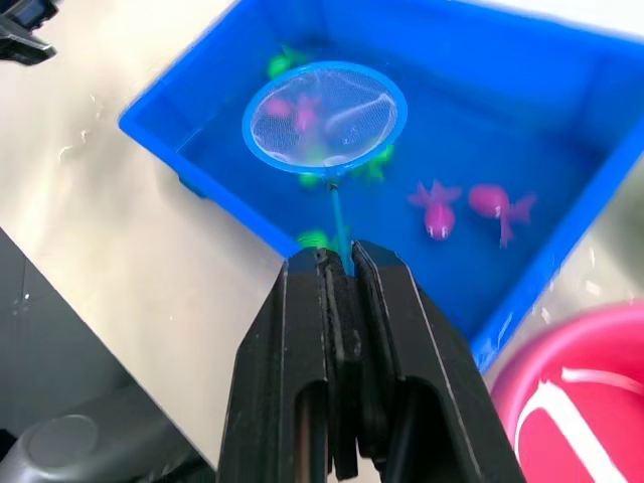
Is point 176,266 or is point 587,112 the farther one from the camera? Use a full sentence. Of point 176,266 and point 587,112, the one with the larger depth is point 176,266.
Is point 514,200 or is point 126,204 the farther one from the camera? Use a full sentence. Of point 514,200 and point 126,204, the one with the larger depth is point 126,204.
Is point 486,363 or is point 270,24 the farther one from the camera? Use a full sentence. Of point 486,363 and point 270,24, the one with the larger depth is point 270,24.
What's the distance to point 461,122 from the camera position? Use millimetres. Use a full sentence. The range from the camera to point 461,122 is 271 millimetres.
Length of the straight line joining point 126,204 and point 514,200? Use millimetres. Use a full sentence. Measured point to point, point 126,204 and point 514,200 are 324 millimetres apart.
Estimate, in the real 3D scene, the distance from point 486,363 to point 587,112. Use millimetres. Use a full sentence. Going straight from point 486,363 to point 587,112 covers 168 millimetres.
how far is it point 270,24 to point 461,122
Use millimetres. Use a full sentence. Point 270,24 and point 461,122 sit about 178 millimetres from each other.
